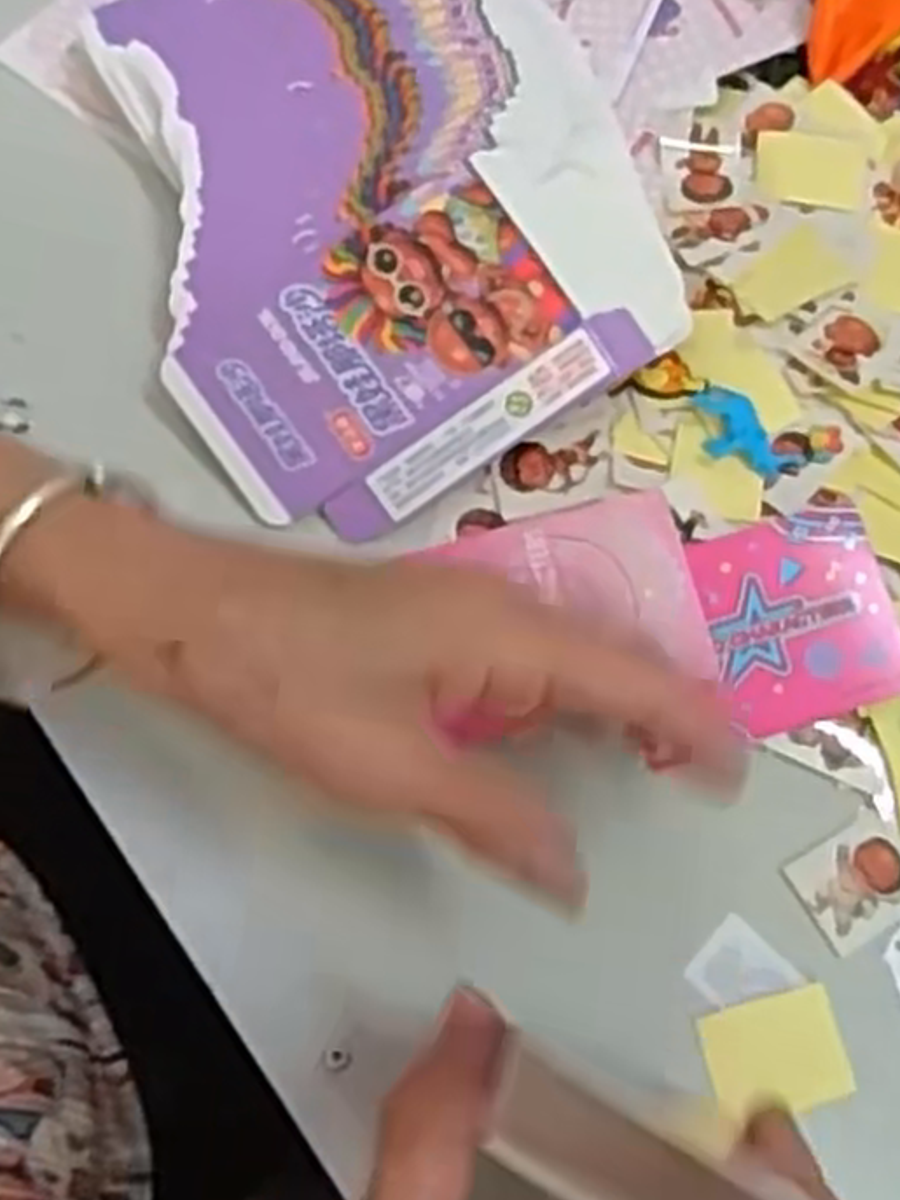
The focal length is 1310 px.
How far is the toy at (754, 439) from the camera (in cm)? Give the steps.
Opposite edges: (700, 388), (790, 472)
Physical span ~ 4.0 cm
Span in the image = sqrt((790 - 700)**2 + (472 - 388)**2) = 123 px
Distance from the camera = focal length * physical span / span in the image = 1310 * 4.0 / 123 = 42.6 cm
